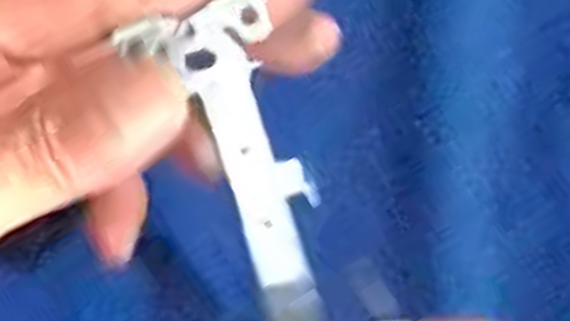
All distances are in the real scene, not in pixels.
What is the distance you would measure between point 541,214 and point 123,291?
0.397ft

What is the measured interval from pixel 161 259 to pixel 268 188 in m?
0.048

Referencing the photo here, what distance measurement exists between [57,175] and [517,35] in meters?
0.173

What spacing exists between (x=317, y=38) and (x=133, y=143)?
0.059 metres

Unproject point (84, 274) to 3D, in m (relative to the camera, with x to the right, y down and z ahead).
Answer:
(-0.056, 0.032, 0.301)

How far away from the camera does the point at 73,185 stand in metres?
0.220

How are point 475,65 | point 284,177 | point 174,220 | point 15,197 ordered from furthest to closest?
point 475,65 → point 174,220 → point 284,177 → point 15,197

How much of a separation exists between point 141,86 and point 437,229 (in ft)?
0.413

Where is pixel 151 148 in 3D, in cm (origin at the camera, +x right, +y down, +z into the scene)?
(-2.8, -0.3, 22.1)

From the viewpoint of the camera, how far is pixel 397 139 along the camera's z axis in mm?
323

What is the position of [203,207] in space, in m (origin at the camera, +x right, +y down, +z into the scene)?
(-0.022, 0.013, 0.296)

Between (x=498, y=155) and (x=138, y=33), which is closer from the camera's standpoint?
(x=138, y=33)

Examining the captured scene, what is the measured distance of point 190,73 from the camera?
0.231m

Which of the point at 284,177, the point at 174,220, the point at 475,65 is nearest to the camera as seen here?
the point at 284,177

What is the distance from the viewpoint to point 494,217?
1.034 ft

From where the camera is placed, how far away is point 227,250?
0.980 ft

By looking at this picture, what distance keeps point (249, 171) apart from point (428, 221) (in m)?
0.069

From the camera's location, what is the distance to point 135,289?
0.301m

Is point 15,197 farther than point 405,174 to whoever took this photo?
No

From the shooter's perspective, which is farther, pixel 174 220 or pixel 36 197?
pixel 174 220

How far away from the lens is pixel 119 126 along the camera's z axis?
216 millimetres

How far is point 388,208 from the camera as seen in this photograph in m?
0.314

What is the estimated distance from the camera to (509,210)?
0.316m
